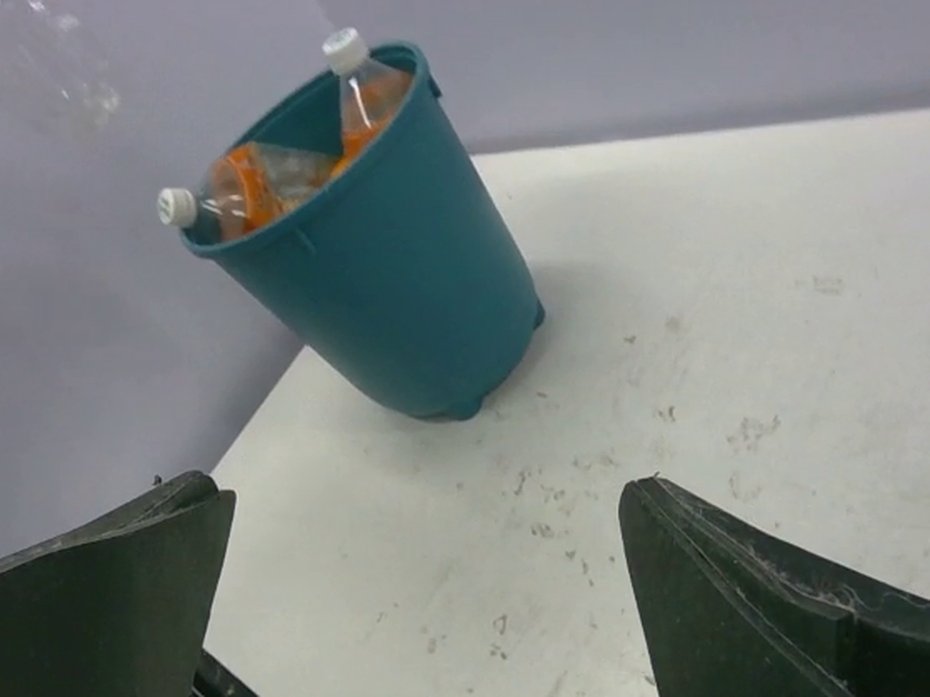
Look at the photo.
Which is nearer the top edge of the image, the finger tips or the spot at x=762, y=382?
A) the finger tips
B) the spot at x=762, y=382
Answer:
B) the spot at x=762, y=382
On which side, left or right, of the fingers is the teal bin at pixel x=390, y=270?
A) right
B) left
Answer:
B) left
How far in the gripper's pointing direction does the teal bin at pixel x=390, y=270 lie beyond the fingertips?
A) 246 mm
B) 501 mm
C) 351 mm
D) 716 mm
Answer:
C) 351 mm
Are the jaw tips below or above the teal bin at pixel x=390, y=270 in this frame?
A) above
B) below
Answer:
B) below
